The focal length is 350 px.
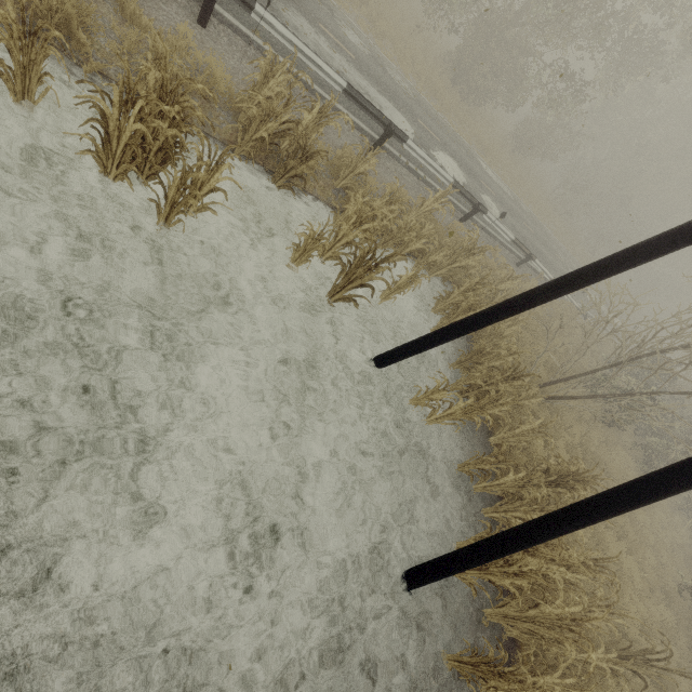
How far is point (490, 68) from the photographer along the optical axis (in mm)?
22094

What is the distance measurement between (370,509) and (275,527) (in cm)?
175

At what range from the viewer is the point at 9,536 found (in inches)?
122

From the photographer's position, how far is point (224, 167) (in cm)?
487

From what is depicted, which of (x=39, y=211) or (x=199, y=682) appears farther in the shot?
(x=39, y=211)

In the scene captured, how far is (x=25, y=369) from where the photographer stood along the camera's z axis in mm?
3623

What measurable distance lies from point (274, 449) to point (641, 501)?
438 centimetres

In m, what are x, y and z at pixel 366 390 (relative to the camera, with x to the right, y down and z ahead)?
(0.39, 0.88, 6.76)

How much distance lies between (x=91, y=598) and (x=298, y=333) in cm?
426

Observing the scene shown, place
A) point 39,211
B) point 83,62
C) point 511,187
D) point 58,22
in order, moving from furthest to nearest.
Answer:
point 511,187 > point 83,62 > point 58,22 > point 39,211

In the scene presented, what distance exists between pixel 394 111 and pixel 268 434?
41.8ft

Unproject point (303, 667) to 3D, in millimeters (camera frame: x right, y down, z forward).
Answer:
(-512, 3857, 4148)

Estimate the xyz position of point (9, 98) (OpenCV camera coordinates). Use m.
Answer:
(-4.50, -3.30, 4.62)

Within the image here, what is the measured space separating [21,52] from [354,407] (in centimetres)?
641

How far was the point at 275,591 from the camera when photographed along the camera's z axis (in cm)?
429

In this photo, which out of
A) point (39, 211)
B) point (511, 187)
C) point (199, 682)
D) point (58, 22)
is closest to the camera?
point (199, 682)

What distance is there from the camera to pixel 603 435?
46.2 feet

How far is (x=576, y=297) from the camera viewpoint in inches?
912

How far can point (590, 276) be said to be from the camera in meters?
4.41

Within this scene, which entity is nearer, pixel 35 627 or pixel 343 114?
pixel 35 627

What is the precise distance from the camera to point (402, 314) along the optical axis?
28.6ft

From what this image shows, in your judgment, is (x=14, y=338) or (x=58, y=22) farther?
(x=58, y=22)
